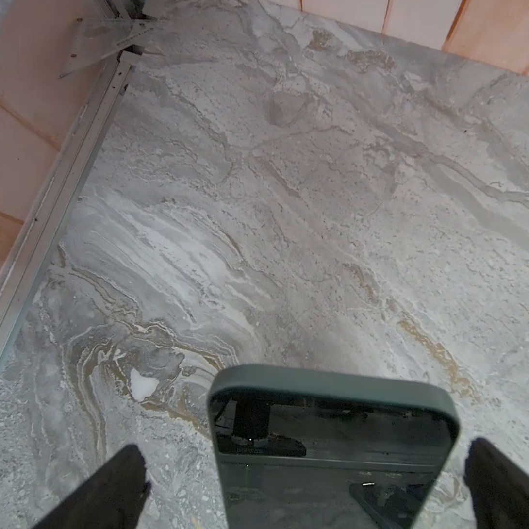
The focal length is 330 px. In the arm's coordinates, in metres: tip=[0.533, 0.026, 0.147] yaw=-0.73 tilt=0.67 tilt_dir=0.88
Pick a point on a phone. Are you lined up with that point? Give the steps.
Phone: pixel (331, 447)
Going straight down, the gripper lands at: (301, 463)
Offset right in the image ≈ 0.009 m
Offset up in the image ≈ 0.004 m
Image right, in the arm's axes = (cos(yaw), sin(yaw)) = (cos(-0.73), sin(-0.73)) = (0.745, -0.667)
Image up, in the arm's axes = (-sin(yaw), cos(yaw)) = (0.667, 0.745)
Move = offset right × image right + offset up × image up = 0.009 × (0.745, -0.667) + 0.004 × (0.667, 0.745) = (0.009, -0.003) m
New position = tip + move = (0.533, 0.026) + (0.009, -0.003) = (0.542, 0.023) m
Length of the move = √(0.009² + (-0.003)²) = 0.009 m
Lined up (within 0.02 m)? 0.009 < 0.02, so yes
